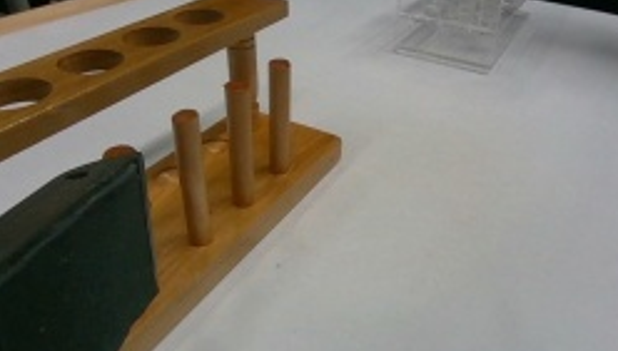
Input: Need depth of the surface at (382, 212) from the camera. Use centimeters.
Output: 26.5 cm
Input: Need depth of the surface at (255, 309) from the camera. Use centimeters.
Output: 21.7 cm
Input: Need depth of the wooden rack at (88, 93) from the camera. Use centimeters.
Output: 18.4 cm
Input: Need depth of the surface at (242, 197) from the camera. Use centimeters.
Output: 24.2 cm
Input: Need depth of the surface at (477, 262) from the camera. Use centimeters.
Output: 23.7 cm
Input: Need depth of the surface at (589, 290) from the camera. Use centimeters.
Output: 22.2 cm
